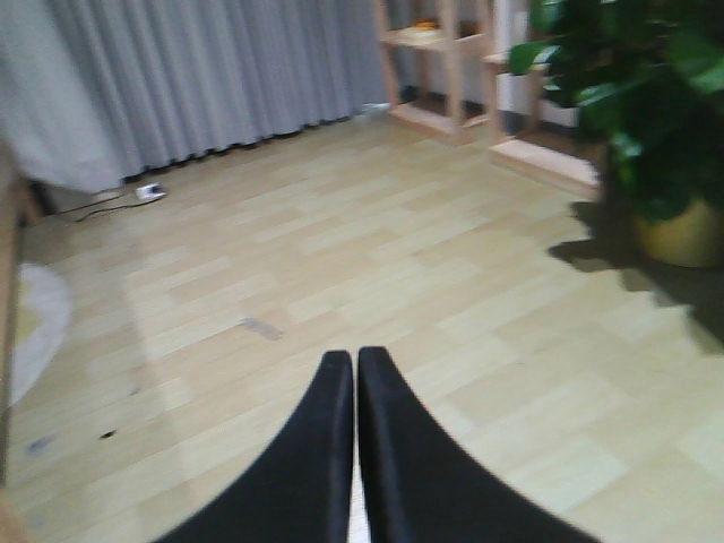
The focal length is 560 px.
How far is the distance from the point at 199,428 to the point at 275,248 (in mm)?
891

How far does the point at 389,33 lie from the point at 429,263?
1.639m

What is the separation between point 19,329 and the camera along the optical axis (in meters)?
1.893

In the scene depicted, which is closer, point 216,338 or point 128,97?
point 216,338

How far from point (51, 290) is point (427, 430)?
2308 mm

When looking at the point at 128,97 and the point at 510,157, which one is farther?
the point at 128,97

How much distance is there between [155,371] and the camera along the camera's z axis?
5.276 feet

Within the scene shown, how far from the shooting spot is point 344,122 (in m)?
3.443

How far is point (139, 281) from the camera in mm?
2090

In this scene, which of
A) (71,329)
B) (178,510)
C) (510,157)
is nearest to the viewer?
(178,510)

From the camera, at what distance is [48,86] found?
2.598 metres

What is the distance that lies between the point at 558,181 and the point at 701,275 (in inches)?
29.28

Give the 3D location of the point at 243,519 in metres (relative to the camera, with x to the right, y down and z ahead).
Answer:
(-0.012, 0.030, 0.062)

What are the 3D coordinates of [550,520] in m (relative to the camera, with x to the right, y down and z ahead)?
(0.021, 0.029, 0.060)

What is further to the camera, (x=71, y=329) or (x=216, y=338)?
(x=71, y=329)

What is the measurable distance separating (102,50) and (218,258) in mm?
1351

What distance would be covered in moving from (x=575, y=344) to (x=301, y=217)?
124.7 centimetres

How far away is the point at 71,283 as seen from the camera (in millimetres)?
2145

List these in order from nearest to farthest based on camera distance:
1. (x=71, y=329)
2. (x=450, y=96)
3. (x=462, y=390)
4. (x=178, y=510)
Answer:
(x=178, y=510), (x=462, y=390), (x=71, y=329), (x=450, y=96)

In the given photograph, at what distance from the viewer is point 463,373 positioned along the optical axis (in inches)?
56.50

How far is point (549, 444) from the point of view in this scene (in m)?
1.221

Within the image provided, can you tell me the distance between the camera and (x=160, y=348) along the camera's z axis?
170.1 centimetres

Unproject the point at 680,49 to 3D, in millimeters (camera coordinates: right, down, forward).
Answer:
(707, -427, 1222)
